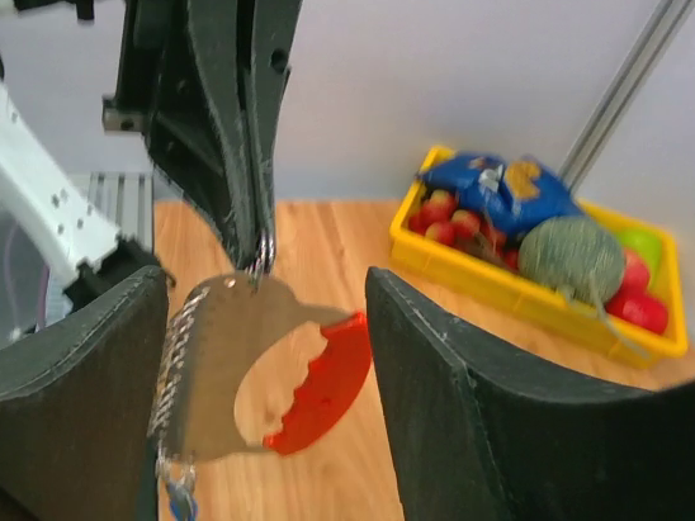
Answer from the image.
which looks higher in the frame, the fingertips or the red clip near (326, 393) The fingertips.
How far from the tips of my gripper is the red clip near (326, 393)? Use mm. About 112mm.
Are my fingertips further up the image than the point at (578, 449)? Yes.
